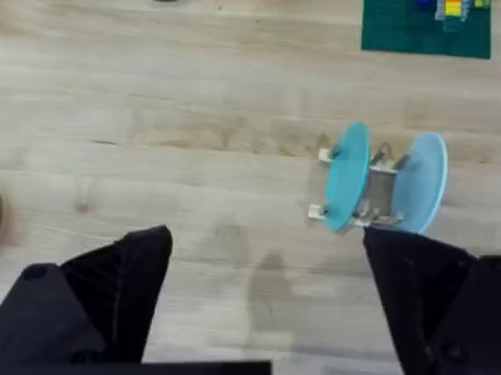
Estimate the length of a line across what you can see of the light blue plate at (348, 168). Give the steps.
True size ≈ 10.9 cm
Edges: (337, 229), (358, 123)
Size in the image = √((358 - 337)² + (229 - 123)²) = 108 px
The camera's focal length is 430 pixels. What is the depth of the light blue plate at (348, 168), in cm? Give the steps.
Distance = focal length · true size / size in the image = 430 · 10.9 / 108 = 43.4 cm
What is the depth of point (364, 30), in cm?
54.2
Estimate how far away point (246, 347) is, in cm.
47.7
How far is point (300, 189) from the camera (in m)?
0.509
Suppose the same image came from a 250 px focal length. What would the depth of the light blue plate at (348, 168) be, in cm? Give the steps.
Distance = focal length · true size / size in the image = 250 · 10.9 / 108 = 25.2 cm
